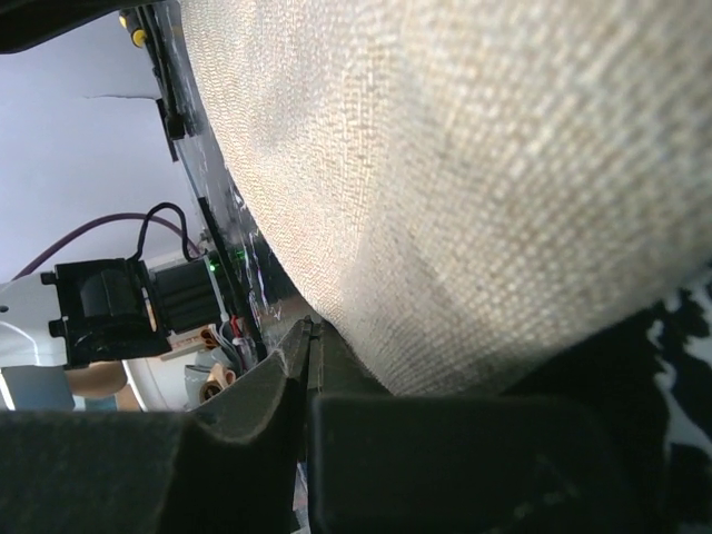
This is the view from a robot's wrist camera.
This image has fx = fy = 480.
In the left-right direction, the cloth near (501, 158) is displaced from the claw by 2.7 cm to the right.
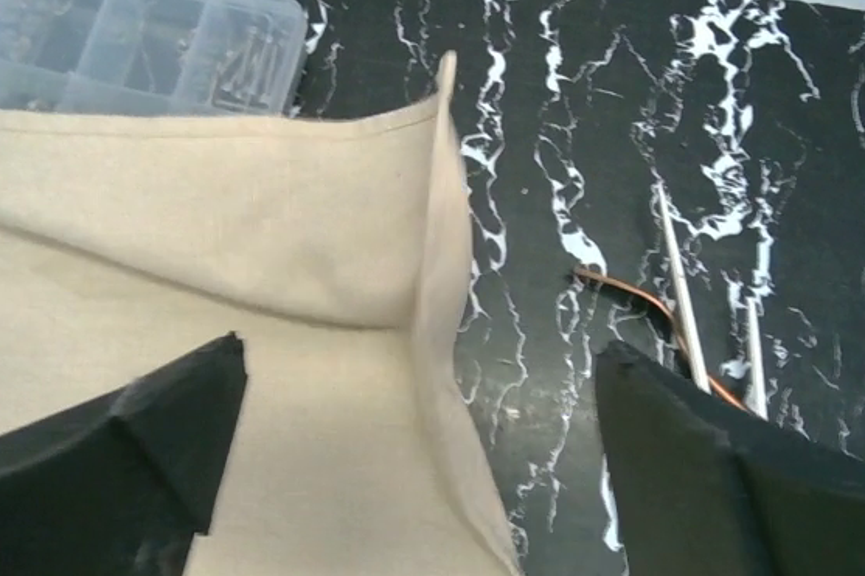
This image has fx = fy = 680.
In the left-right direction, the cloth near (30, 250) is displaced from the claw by 20.9 cm to the left.
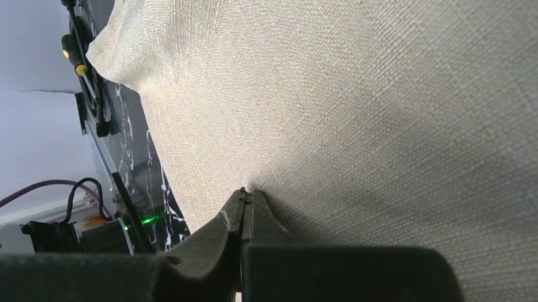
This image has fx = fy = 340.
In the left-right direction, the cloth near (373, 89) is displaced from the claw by 3.4 cm to the right.
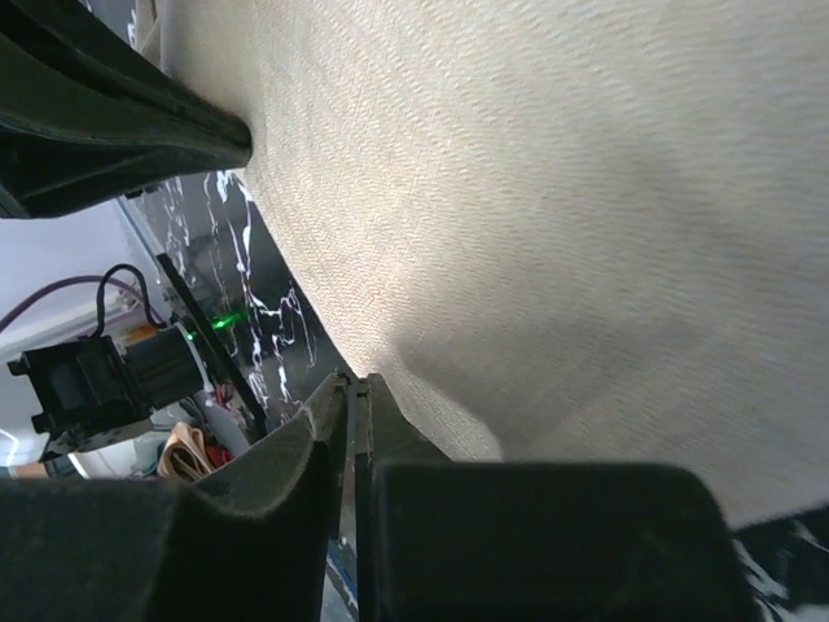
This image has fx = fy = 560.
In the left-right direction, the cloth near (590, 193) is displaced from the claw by 4.4 cm to the right.
